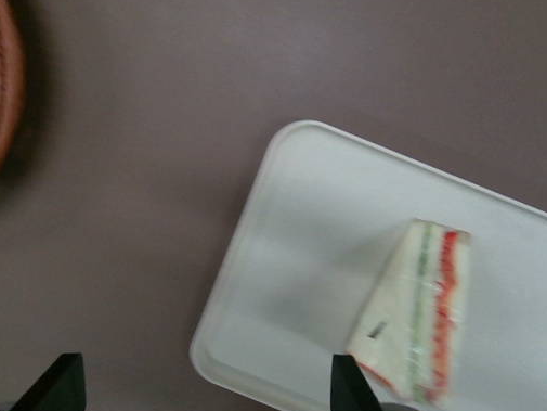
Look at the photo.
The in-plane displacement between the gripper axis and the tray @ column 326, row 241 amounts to 0.088m to the right and 0.003m up.
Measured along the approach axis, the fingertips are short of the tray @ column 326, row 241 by 0.211m.
